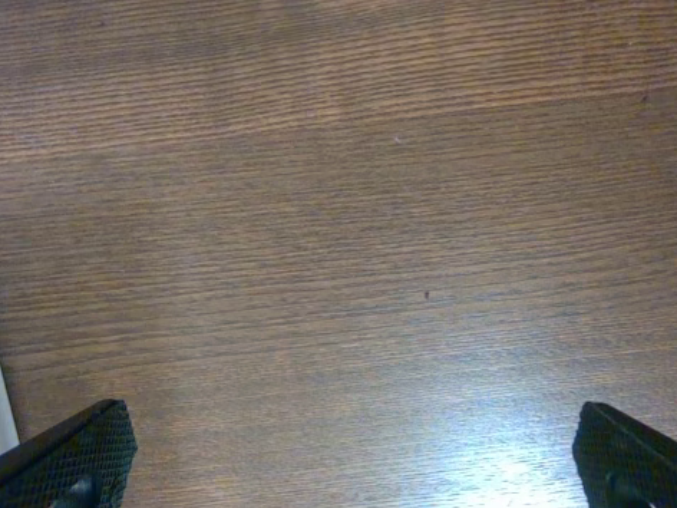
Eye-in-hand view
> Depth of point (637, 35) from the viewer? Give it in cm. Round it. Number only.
21
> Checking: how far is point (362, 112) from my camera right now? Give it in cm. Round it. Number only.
22
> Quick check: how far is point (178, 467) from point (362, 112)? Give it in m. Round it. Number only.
0.20
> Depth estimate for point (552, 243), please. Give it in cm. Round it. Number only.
22
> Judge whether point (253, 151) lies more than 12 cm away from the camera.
Yes.
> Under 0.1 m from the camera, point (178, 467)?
No.
